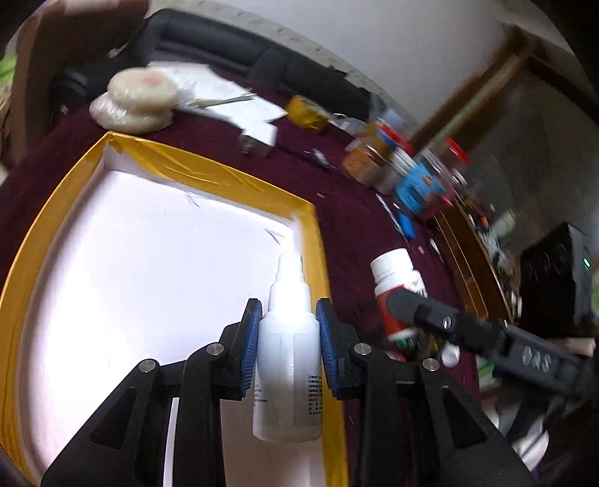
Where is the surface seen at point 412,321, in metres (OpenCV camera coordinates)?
(0.074, 0.045, 0.118)

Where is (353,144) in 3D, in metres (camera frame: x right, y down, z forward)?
(0.152, -0.235, 0.482)

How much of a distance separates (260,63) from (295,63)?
0.733 ft

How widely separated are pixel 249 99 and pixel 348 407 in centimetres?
55.3

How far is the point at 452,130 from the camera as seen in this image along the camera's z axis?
1.15 meters

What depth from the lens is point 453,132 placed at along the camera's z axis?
113.3 centimetres

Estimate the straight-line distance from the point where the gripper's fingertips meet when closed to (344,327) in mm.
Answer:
44

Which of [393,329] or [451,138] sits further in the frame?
[451,138]

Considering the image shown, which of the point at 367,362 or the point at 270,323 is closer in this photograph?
the point at 367,362

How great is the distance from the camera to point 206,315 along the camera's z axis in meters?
0.16

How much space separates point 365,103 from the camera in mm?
1314

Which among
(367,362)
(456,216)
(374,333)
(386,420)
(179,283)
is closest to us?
(386,420)

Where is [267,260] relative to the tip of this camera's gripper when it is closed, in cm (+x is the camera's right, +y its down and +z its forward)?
(-2.0, -2.1, 8.8)

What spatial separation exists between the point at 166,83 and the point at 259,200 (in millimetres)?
229

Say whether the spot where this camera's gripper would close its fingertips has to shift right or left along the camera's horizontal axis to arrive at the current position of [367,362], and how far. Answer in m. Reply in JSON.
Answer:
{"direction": "right", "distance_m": 0.028}

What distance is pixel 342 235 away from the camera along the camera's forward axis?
323mm

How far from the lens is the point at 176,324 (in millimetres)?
144

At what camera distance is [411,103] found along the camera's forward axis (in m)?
1.41

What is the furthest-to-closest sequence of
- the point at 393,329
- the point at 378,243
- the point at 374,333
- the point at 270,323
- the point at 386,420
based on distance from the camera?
the point at 378,243 > the point at 374,333 > the point at 393,329 > the point at 270,323 > the point at 386,420

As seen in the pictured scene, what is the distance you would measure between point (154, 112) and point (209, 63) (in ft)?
3.88

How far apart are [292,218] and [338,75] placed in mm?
1512

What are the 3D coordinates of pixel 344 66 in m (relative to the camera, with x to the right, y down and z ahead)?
(0.394, -1.258, 1.227)

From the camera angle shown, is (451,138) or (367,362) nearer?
(367,362)

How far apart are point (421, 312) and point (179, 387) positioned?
12.7 centimetres

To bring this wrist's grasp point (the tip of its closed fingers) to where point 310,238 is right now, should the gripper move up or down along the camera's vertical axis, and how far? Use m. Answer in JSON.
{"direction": "up", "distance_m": 0.043}

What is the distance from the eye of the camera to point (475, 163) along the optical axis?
3.685 feet

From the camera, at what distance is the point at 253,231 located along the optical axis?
22.9 centimetres
